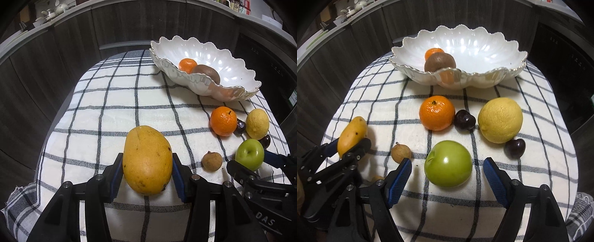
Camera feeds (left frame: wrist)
1. Does the width of the mango at (147,159) exceed 10 cm?
nope
2. What's the range from the camera to the mango at (147,159)? A rough figure will do.
9 cm
3. Estimate how far from the lens the checked cloth at (111,102) is. A rough figure will do.
20 cm
